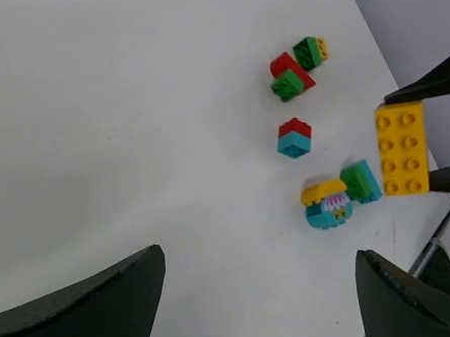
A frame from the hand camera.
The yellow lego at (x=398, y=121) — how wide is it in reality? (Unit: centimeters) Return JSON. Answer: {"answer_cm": 3.1}
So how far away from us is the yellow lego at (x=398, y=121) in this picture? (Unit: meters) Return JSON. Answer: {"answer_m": 0.274}
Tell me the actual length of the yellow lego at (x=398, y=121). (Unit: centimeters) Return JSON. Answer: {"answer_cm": 6.6}
